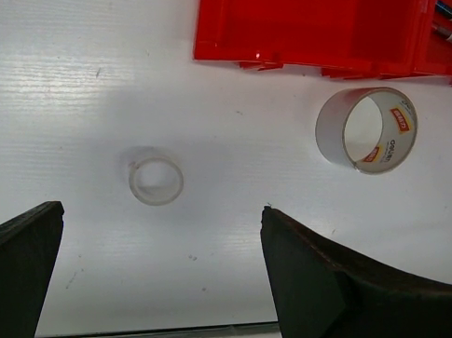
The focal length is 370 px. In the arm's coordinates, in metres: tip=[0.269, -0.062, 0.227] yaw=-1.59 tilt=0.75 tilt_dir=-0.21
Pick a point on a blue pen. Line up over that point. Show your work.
Blue pen: at (450, 17)
Where the gripper would land: (130, 156)
Offset right in the image ≈ 0.331 m
Offset up in the image ≈ 0.144 m
Image right, in the arm's axes = (cos(yaw), sin(yaw)) = (cos(-1.59), sin(-1.59)) = (-0.019, -1.000)
Image up, in the arm's axes = (-sin(yaw), cos(yaw)) = (1.000, -0.019)
Move = offset right * image right + offset up * image up = 0.331 * (-0.019, -1.000) + 0.144 * (1.000, -0.019) = (0.138, -0.334) m
Target = tip + move = (0.269, -0.062) + (0.138, -0.334) = (0.407, -0.396) m
Length of the move = sqrt(0.138^2 + (-0.334)^2) = 0.361 m
Lined up to begin with (within 0.02 m)? 0.361 >= 0.02, so no
